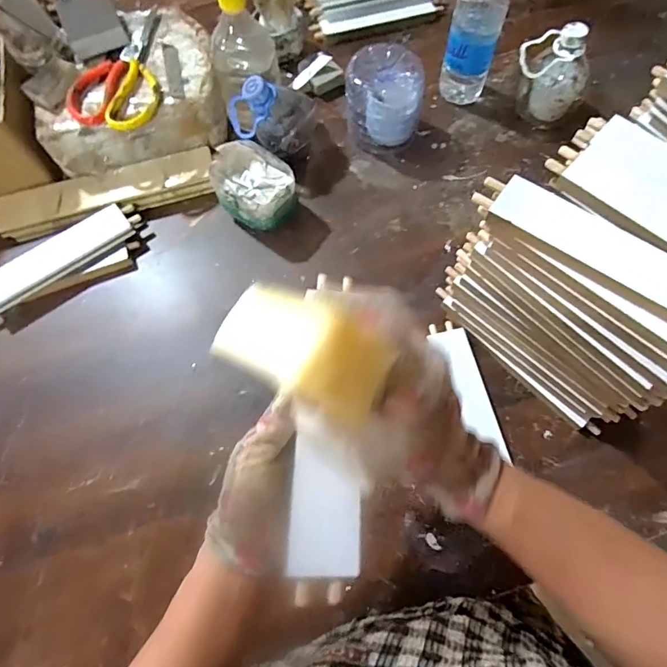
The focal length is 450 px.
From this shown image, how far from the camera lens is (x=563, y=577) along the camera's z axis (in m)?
0.267

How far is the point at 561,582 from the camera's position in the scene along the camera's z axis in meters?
0.266

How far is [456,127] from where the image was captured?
0.648 m

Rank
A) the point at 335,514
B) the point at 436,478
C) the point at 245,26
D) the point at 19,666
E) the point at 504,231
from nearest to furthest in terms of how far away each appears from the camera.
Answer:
the point at 436,478, the point at 335,514, the point at 504,231, the point at 19,666, the point at 245,26

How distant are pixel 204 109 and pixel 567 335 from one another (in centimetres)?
50.7

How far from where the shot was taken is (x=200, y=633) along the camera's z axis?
288 mm

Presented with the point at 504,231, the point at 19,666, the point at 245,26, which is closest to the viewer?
the point at 504,231

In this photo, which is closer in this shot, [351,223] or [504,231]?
[504,231]

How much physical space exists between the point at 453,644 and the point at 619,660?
96mm

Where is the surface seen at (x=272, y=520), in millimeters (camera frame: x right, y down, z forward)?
(-38, 121, 294)

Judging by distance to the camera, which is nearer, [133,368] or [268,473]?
[268,473]

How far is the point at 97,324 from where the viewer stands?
0.563 meters

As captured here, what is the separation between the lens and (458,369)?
0.507m

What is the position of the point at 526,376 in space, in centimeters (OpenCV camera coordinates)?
(21.9, 4.8, 49.5)

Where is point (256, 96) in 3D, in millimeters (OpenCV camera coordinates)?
(-91, -287, 546)

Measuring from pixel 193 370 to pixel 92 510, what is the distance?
0.571ft

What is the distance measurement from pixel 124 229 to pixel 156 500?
335mm

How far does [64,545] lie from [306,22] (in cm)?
81.9

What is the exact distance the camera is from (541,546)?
26.9cm

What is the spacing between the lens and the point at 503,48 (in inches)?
27.72

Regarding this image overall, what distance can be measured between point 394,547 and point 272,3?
28.53 inches

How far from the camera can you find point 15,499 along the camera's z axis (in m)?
0.496

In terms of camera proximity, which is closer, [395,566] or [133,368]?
[395,566]
